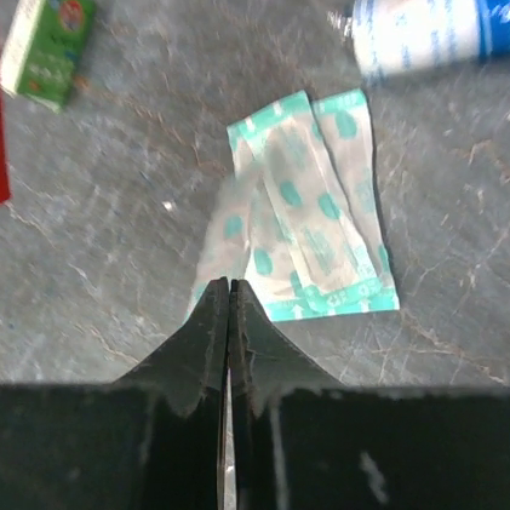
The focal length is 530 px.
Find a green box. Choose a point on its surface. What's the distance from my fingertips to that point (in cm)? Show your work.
Where the fingertips would meet: pixel (229, 289), depth ≈ 15.0 cm
Green box: pixel (50, 29), depth ≈ 25.2 cm
Forward = object depth − fingertip depth = 25.2 − 15.0 = 10.2 cm
Right of the fingertips ≈ -8.8 cm
Down from the fingertips ≈ -11.4 cm
Total distance = √(forward² + right² + down²) = √(10.2² + (-8.8)² + (-11.4)²) = 17.6 cm
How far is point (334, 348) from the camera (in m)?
0.21
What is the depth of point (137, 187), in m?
0.26
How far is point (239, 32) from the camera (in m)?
0.23
